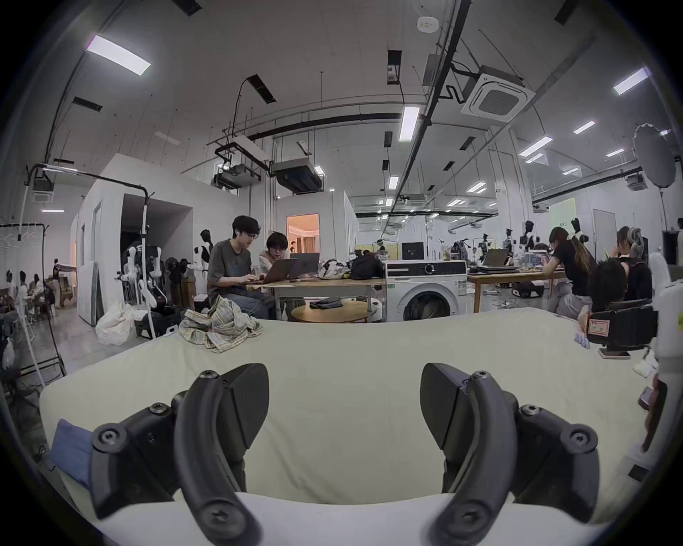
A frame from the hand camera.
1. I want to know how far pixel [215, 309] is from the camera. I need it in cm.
72 centimeters
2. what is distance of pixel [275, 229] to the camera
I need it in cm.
621 centimeters
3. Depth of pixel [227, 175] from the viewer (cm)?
461 centimeters
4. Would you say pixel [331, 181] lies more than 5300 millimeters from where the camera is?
Yes
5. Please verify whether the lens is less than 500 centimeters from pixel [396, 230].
No
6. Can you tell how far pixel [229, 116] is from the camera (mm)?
3960 millimeters
